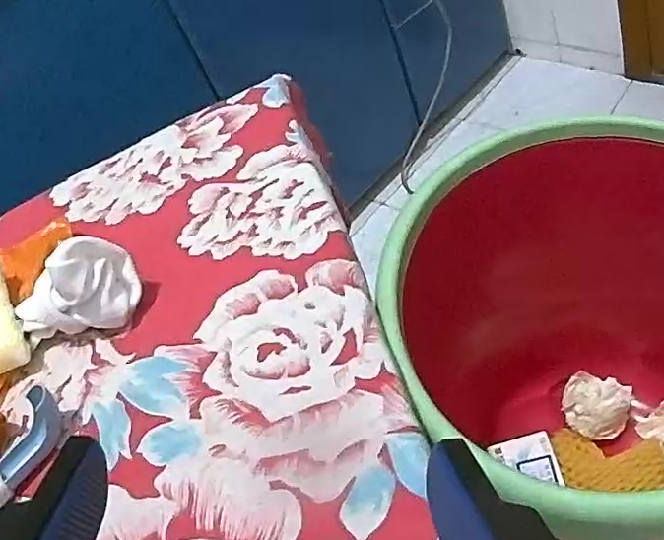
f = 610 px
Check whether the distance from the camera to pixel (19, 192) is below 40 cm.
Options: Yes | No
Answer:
No
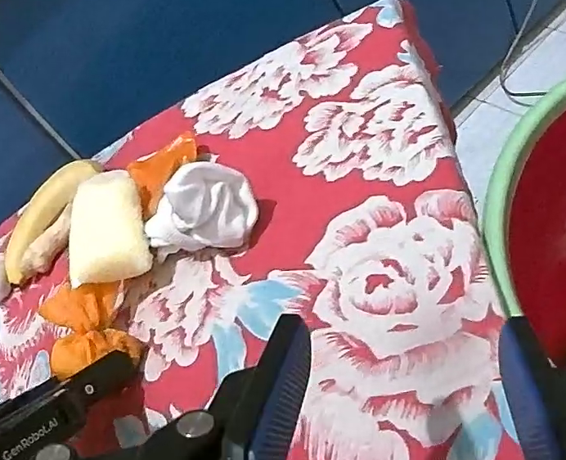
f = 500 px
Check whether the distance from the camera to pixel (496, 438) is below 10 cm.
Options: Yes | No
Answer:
No
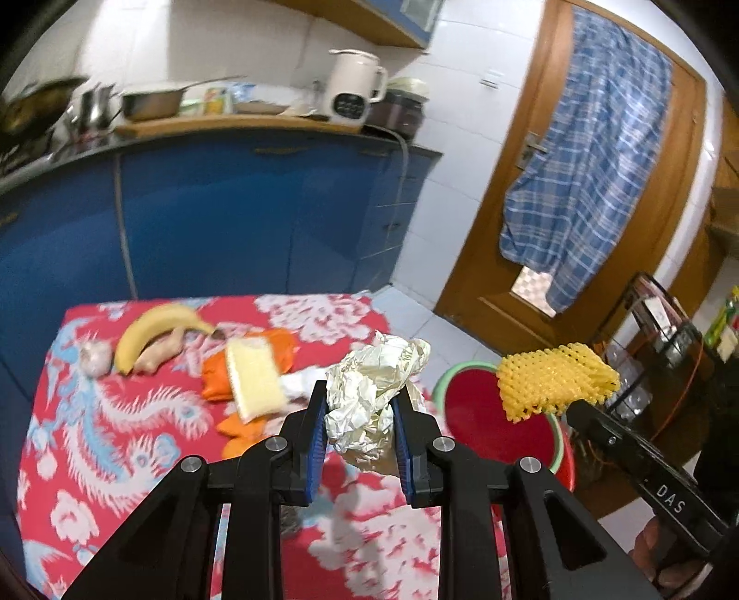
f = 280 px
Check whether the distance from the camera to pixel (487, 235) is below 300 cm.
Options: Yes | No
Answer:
Yes
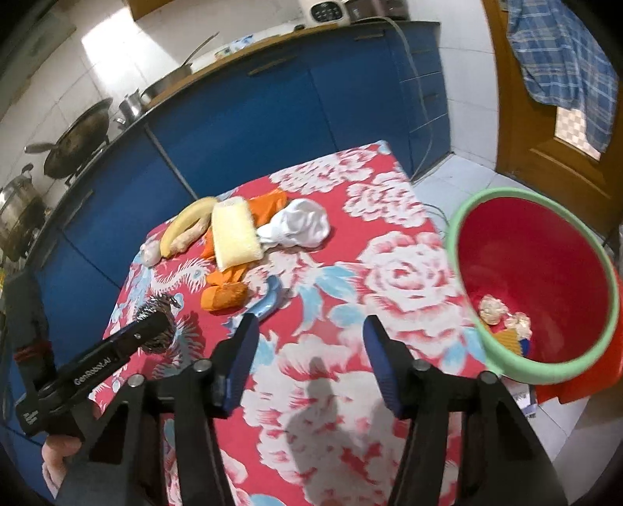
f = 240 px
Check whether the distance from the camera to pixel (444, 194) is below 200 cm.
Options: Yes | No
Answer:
Yes
